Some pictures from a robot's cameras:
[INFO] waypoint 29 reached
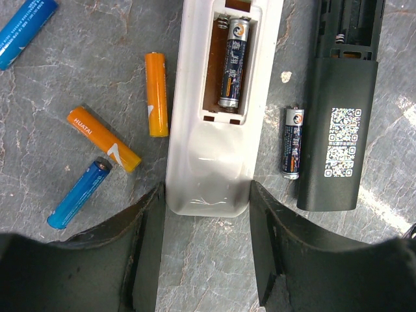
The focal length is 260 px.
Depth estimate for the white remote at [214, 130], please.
The white remote at [214, 130] sits about 13.1 cm away.

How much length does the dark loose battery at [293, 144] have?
Probably 4.1 cm.

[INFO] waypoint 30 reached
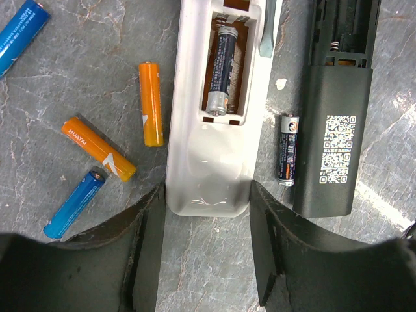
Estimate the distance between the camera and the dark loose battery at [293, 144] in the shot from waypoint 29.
Around 15.0 cm.

